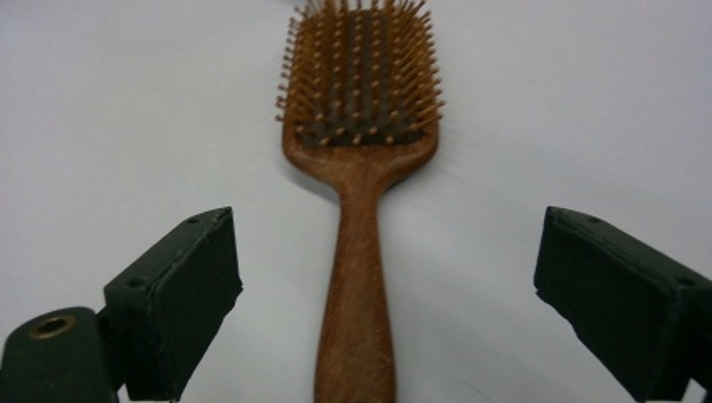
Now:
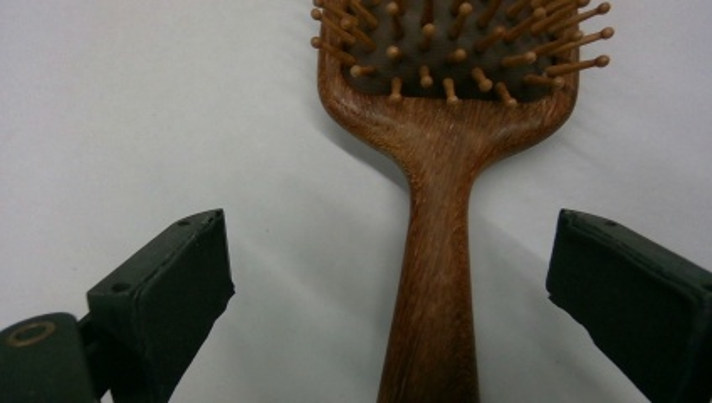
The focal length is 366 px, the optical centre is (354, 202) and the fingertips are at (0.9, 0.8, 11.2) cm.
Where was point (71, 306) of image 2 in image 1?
[88, 301]
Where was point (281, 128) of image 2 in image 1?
[258, 176]
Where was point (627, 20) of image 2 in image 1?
[456, 99]
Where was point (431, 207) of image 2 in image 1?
[351, 206]
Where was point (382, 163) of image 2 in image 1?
[321, 189]
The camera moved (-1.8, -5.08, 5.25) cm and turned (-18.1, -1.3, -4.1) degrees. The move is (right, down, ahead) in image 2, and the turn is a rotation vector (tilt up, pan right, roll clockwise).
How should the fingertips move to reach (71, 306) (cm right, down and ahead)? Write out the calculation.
Same point in image 1: (88, 301)
Lens distortion: small
With the camera's turn undone = (88, 301) rotated by (18.1, 1.3, 4.1) degrees = (105, 164)
Disparity in y = 164 - 306 = -142 px
Pixels from centre = 164 - 202 = -38 px
Depth = (focal length * move down - pixels from centre * move ahead) / disparity = (366 * (-5.08) - (-38) * 5.25) / (-142) = (-1859.28 - (-199.5)) / (-142) = -1659.78 / (-142) = 11.7 cm
Right of the camera ~ -9.2 cm
Down from the camera ~ 3.4 cm
Offset = (right, down, depth) - fingertips = (-9.2, 3.4, 11.7) - (0.9, 0.8, 11.2) = (-10.1, 2.6, 0.5) cm
Would the fingertips close on that exact spot? no
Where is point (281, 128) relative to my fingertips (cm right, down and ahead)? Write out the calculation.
Same point in image 1: (258, 176)
Lens distortion: small
With the camera's turn undone = (258, 176) rotated by (18.1, 1.3, 4.1) degrees = (266, 46)
Disparity in y = 46 - 128 = -82 px
Pixels from centre = 46 - 202 = -156 px
Depth = (focal length * move down - pixels from centre * move ahead) / disparity = (366 * (-5.08) - (-156) * 5.25) / (-82) = (-1859.28 - (-819)) / (-82) = -1040.28 / (-82) = 12.7 cm
Right of the camera = (x - centre x) * depth / focal length = (281 - 354) * 12.7 / 366 = -2.5 cm
Down from the camera = (y - centre y) * depth / focal length = (128 - 202) * 12.7 / 366 = -2.6 cm
Offset = (right, down, depth) - fingertips = (-2.5, -2.6, 12.7) - (0.9, 0.8, 11.2) = (-3.4, -3.4, 1.5) cm
Would the fingertips close on that exact spot? no
